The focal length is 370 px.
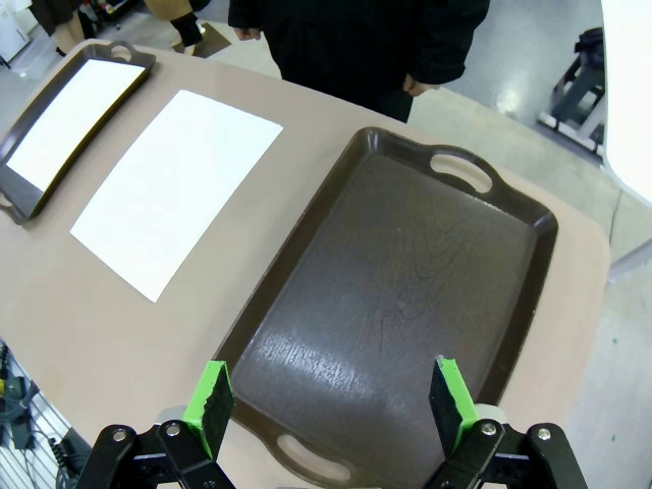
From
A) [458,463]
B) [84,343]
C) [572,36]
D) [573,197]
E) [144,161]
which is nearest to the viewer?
[458,463]

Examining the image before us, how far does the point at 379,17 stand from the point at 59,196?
613mm

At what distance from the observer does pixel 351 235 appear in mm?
435

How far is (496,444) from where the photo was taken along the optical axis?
8.2 centimetres

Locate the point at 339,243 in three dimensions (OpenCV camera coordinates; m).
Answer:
(0.013, -0.015, 0.432)

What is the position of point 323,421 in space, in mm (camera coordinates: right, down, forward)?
(-6, 175, 364)

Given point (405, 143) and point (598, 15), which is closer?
point (405, 143)

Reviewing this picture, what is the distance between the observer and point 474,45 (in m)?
1.85

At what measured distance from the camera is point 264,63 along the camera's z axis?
1.74m

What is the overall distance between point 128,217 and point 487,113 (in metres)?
1.76

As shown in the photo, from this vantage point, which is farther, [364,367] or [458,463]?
[364,367]

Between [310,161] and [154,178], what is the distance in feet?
0.76

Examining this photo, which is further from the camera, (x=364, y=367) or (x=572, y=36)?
(x=572, y=36)

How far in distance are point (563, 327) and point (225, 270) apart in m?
0.43

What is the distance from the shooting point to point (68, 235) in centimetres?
46.5

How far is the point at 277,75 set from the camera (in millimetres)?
1705

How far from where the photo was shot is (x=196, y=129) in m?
0.51

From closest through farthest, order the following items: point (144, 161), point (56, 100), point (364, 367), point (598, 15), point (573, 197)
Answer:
point (364, 367) → point (144, 161) → point (56, 100) → point (573, 197) → point (598, 15)

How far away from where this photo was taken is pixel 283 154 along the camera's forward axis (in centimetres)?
48.7

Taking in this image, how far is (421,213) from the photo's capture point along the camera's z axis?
44.0 centimetres

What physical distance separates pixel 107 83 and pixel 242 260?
0.50m

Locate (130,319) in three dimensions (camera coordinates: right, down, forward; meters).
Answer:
(-0.252, 0.080, 0.417)

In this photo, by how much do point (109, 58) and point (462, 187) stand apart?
2.431 ft
